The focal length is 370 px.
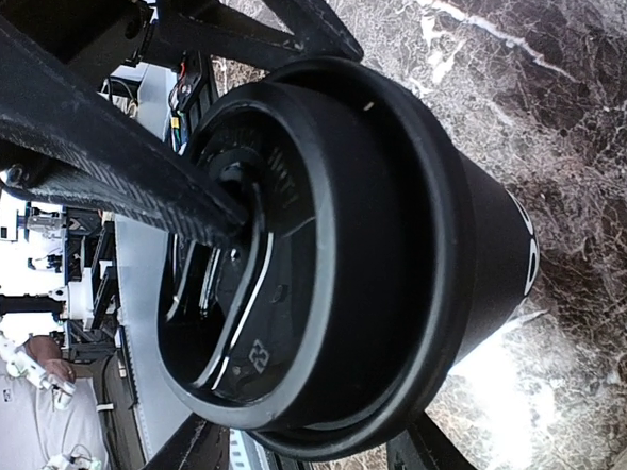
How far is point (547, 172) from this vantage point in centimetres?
12.7

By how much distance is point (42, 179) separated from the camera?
77 millimetres

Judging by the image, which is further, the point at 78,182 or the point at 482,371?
the point at 482,371

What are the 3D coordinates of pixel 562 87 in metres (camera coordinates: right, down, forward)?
(0.105, -0.061, 0.120)

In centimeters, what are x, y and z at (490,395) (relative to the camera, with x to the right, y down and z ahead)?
(7.9, 7.2, 13.9)

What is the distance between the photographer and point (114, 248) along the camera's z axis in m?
0.729

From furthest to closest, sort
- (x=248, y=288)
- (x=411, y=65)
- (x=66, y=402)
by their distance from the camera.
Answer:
(x=66, y=402) > (x=411, y=65) > (x=248, y=288)

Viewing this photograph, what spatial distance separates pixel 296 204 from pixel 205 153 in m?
0.037

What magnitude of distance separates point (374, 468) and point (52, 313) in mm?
1026

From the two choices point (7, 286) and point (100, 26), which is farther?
point (7, 286)

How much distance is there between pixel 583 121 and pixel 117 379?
0.925 metres

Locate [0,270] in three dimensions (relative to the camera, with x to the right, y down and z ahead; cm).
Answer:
(-297.4, 35.4, 257.0)

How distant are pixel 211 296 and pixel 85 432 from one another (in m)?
0.994

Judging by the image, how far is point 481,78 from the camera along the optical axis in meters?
0.149

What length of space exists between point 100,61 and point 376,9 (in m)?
0.174

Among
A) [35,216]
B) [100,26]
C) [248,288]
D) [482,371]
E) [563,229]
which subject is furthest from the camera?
[35,216]

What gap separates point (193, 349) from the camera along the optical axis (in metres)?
0.081

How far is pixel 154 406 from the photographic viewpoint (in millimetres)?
489

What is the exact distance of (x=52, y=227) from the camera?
2.710 metres

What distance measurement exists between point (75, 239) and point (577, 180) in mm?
3621

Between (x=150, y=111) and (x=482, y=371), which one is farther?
(x=150, y=111)

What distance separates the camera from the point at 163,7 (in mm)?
93

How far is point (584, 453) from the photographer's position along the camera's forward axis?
0.333ft
